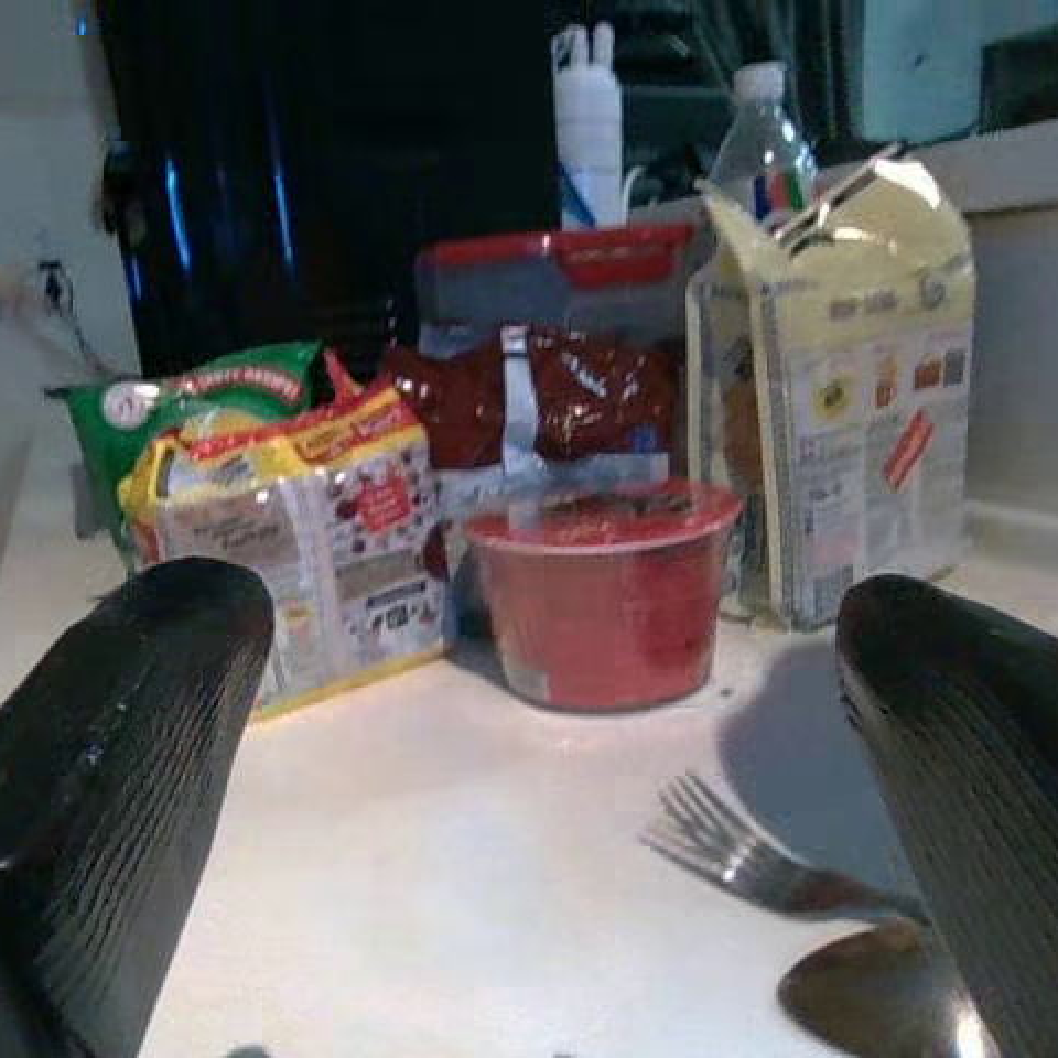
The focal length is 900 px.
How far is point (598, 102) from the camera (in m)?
0.624
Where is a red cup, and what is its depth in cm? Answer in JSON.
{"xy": [602, 583], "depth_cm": 36.7}
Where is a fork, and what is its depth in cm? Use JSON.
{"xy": [702, 836], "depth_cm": 29.5}
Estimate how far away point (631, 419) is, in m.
0.468
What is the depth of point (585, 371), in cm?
46.9
